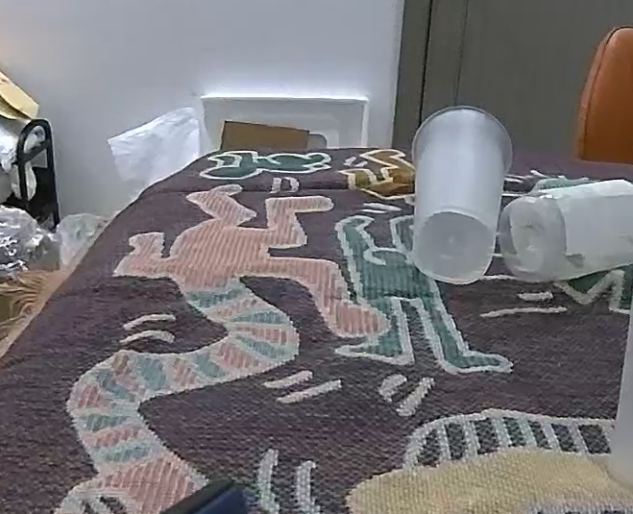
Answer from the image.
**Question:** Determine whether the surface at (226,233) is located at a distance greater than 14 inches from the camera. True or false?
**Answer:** true

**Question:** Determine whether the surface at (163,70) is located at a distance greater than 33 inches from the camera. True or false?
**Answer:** true

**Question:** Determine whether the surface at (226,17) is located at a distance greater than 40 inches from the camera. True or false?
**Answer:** true

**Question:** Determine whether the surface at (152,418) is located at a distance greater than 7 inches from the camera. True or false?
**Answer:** true

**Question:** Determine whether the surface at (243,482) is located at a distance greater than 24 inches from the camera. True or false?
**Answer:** false

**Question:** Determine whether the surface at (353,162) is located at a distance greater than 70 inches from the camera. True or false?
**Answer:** false

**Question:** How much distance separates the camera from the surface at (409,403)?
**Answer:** 13.3 inches

